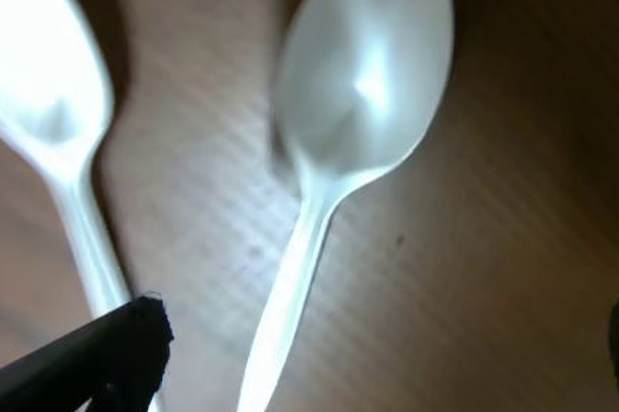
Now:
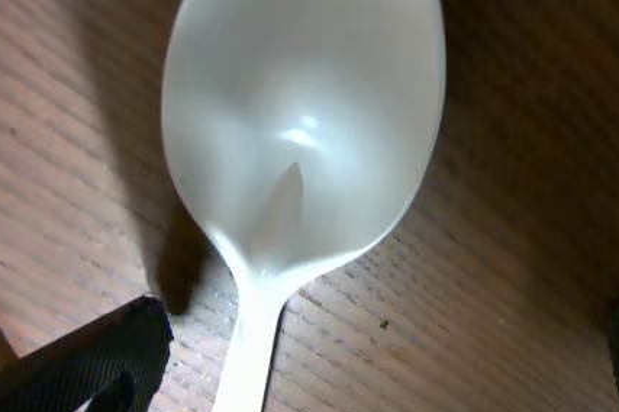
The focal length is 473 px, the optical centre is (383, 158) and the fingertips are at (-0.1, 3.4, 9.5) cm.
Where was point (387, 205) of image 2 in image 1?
[409, 130]
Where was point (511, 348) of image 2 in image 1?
[488, 268]
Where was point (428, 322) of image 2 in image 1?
[432, 241]
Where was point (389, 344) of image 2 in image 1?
[400, 259]
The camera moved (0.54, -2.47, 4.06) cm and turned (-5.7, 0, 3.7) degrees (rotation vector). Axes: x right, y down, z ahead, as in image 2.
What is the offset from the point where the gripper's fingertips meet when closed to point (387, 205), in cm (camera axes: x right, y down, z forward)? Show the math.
Same point in image 1: (409, 130)
Lens distortion: small
Without the rotation = (409, 130) rotated by (5.7, 0, -3.7) degrees = (406, 81)
Disparity in y = 81 - 205 = -124 px
Pixels from centre = 81 - 158 = -77 px
Depth = (focal length * move down - pixels from centre * move ahead) / disparity = (473 * (-2.47) - (-77) * 4.06) / (-124) = (-1168.31 - (-312.62)) / (-124) = -855.69 / (-124) = 6.9 cm
Right of the camera = (x - centre x) * depth / focal length = (387 - 383) * 6.9 / 473 = 0.1 cm
Down from the camera = (y - centre y) * depth / focal length = (205 - 158) * 6.9 / 473 = 0.7 cm
Offset = (right, down, depth) - fingertips = (0.1, 0.7, 6.9) - (-0.1, 3.4, 9.5) = (0.2, -2.7, -2.6) cm
Is that point where the fingertips would close? no
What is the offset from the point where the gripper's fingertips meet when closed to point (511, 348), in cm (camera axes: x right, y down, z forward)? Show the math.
Same point in image 1: (488, 268)
Lens distortion: small
Without the rotation = (488, 268) rotated by (5.7, 0, -3.7) degrees = (491, 213)
Disparity in y = 213 - 348 = -135 px
Pixels from centre = 213 - 158 = 55 px
Depth = (focal length * move down - pixels from centre * move ahead) / disparity = (473 * (-2.47) - 55 * 4.06) / (-135) = (-1168.31 - 223.3) / (-135) = -1391.61 / (-135) = 10.3 cm
Right of the camera = (x - centre x) * depth / focal length = (511 - 383) * 10.3 / 473 = 2.8 cm
Down from the camera = (y - centre y) * depth / focal length = (348 - 158) * 10.3 / 473 = 4.1 cm
Offset = (right, down, depth) - fingertips = (2.8, 4.1, 10.3) - (-0.1, 3.4, 9.5) = (2.9, 0.7, 0.8) cm
Is that point where the fingertips would close? maybe
